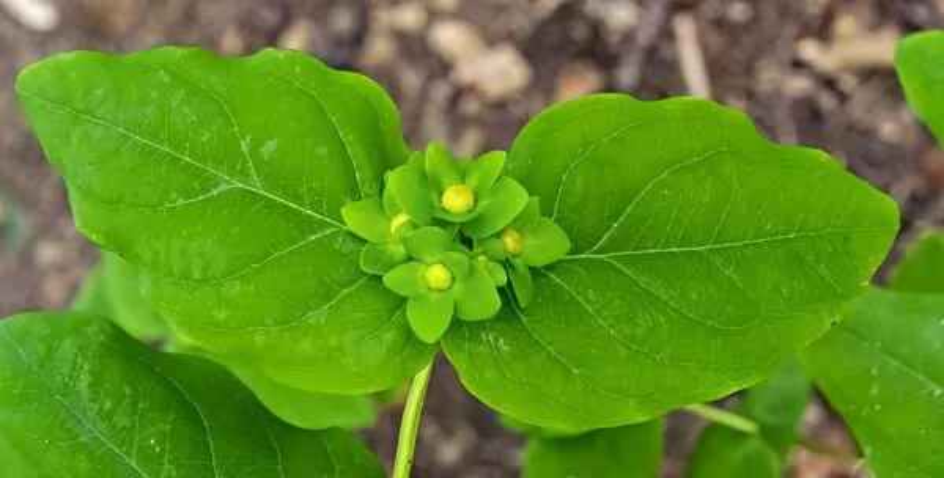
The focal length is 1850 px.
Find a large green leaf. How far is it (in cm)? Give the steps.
Pixel: (671, 261)
Opposite edges: (453, 362), (853, 176)
Size in pixels = √((853 − 453)² + (362 − 176)²) = 441 px
Real size ≈ 7.1 cm
Depth = focal length × real size / size in pixels = 1850 × 7.1 / 441 = 29.8 cm
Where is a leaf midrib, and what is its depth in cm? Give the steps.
Pixel: (181, 156)
Opposite edges: (21, 90), (342, 225)
Size in pixels = √((342 − 21)² + (225 − 90)²) = 348 px
Real size ≈ 5.4 cm
Depth = focal length × real size / size in pixels = 1850 × 5.4 / 348 = 28.7 cm
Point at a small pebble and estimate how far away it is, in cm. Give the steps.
Pixel: (496, 73)
Opposite edges: (452, 77), (532, 69)
Size in pixels = √((532 − 452)² + (77 − 69)²) = 80 px
Real size ≈ 2.1 cm
Depth = focal length × real size / size in pixels = 1850 × 2.1 / 80 = 48.6 cm
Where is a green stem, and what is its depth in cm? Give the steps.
Pixel: (754, 430)
Opposite edges: (685, 408), (862, 464)
Size in pixels = √((862 − 685)² + (464 − 408)²) = 186 px
Real size ≈ 3.7 cm
Depth = focal length × real size / size in pixels = 1850 × 3.7 / 186 = 36.8 cm
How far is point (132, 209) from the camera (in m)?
0.29
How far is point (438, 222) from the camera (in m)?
0.29
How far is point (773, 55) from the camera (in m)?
0.47
